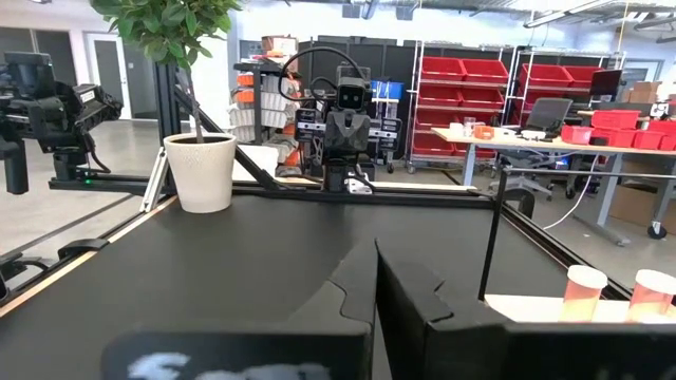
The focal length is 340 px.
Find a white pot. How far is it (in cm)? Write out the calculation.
Pixel: (201, 162)
Endpoints: (172, 172), (231, 172)
Size in the image = 231 − 172 = 59 px
Actual size ≈ 10.5 cm
Distance from the camera = focal length × actual size ÷ size in the image = 340 × 10.5 ÷ 59 = 60.5 cm
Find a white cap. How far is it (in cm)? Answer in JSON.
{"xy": [585, 276], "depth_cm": 28.1}
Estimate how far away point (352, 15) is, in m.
4.784
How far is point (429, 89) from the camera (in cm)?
433.6
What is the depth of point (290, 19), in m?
4.798
